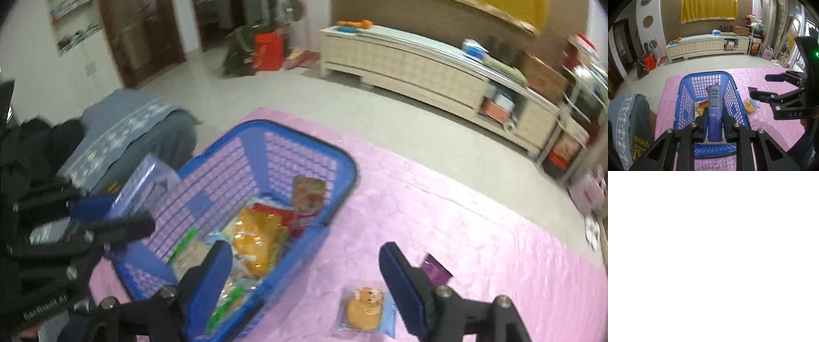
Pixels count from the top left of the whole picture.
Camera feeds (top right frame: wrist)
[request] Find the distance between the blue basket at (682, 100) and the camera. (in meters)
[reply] Estimated at 0.223 meters.
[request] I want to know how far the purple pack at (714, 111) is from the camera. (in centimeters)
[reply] Approximately 9.9 centimeters.
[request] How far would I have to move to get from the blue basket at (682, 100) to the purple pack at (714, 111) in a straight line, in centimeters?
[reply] Around 15.7 centimeters, point to point.
